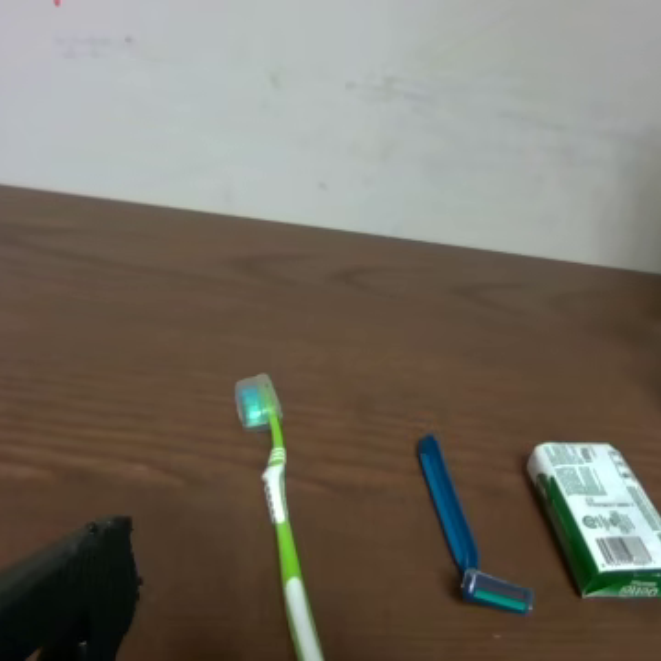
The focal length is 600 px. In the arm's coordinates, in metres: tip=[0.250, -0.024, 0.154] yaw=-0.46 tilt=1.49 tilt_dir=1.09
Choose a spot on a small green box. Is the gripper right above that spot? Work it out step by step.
Small green box: pixel (627, 559)
Where the gripper would land: below the picture
Error right in the picture ≈ 0.140 m
Error up in the picture ≈ 0.124 m
Picture right, in the arm's axes = (cos(yaw), sin(yaw)) = (cos(-0.46), sin(-0.46)) = (0.896, -0.444)
Picture up, in the arm's axes = (-sin(yaw), cos(yaw)) = (0.444, 0.896)
Move = error right * picture right + error up * picture up = 0.140 * (0.896, -0.444) + 0.124 * (0.444, 0.896) = (0.180, 0.049) m
Target = tip + move = (0.250, -0.024) + (0.180, 0.049) = (0.430, 0.025) m
Length of the move = sqrt(0.180^2 + 0.049^2) = 0.187 m
Lined up (within 0.02 m)? 0.187 >= 0.02, so no
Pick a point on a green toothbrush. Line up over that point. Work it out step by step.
Green toothbrush: pixel (259, 410)
Where the gripper would land: below the picture
Error right in the picture ≈ -0.052 m
Error up in the picture ≈ 0.206 m
Picture right, in the arm's axes = (cos(yaw), sin(yaw)) = (cos(-0.46), sin(-0.46)) = (0.896, -0.444)
Picture up, in the arm's axes = (-sin(yaw), cos(yaw)) = (0.444, 0.896)
Move = error right * picture right + error up * picture up = -0.052 * (0.896, -0.444) + 0.206 * (0.444, 0.896) = (0.045, 0.208) m
Target = tip + move = (0.250, -0.024) + (0.045, 0.208) = (0.295, 0.184) m
Length of the move = sqrt(0.045^2 + 0.208^2) = 0.213 m
Lined up before moving (within 0.02 m)? 0.213 >= 0.02, so no
